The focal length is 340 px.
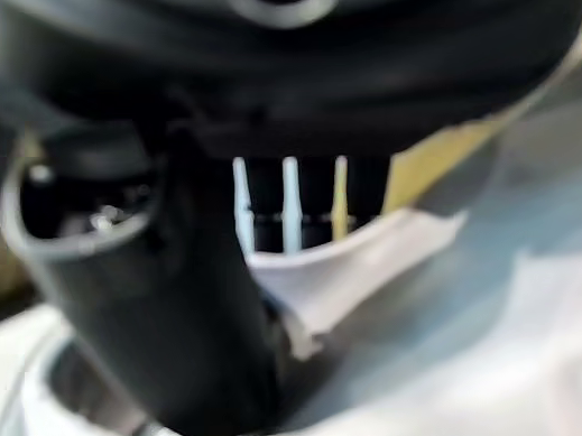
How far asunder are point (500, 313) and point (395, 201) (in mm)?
55

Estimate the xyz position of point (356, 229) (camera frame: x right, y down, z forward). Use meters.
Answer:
(0.027, 0.005, 0.139)

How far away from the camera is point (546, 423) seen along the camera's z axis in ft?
0.283

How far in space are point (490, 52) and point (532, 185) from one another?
10.7cm

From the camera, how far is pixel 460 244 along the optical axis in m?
0.126

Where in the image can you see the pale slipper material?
(424, 312)

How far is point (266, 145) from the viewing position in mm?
61

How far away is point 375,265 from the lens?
12.3 centimetres

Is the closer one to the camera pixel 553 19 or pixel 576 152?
pixel 553 19

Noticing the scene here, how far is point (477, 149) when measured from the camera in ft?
0.482

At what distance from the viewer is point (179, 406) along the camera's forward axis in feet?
0.249

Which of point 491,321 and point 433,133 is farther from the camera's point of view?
point 491,321

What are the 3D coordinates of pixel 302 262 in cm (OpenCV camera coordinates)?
(0.4, 1.6, 11.9)

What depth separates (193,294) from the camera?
6.1 centimetres

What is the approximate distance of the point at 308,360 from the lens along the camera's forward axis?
10.7 cm

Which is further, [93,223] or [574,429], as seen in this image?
[574,429]

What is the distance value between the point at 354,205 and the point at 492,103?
83mm

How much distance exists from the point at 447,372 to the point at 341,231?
0.212 feet
